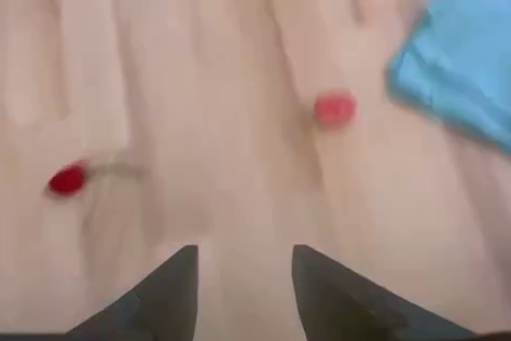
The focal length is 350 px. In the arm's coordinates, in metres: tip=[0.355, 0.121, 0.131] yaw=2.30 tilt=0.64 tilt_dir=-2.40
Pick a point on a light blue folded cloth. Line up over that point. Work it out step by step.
Light blue folded cloth: at (488, 76)
Going straight down, the gripper lands at: (233, 277)
Gap right in the image ≈ 0.215 m
Gap up in the image ≈ 0.164 m
Image right, in the arm's axes = (cos(yaw), sin(yaw)) = (cos(2.30), sin(2.30)) = (-0.666, 0.746)
Image up, in the arm's axes = (-sin(yaw), cos(yaw)) = (-0.746, -0.666)
Move = gap right × image right + gap up × image up = 0.215 × (-0.666, 0.746) + 0.164 × (-0.746, -0.666) = (-0.266, 0.051) m
Target = tip + move = (0.355, 0.121) + (-0.266, 0.051) = (0.089, 0.172) m
Length of the move = √((-0.266)² + 0.051²) = 0.271 m
Lined up before moving (within 0.02 m)? 0.271 ≥ 0.02, so no
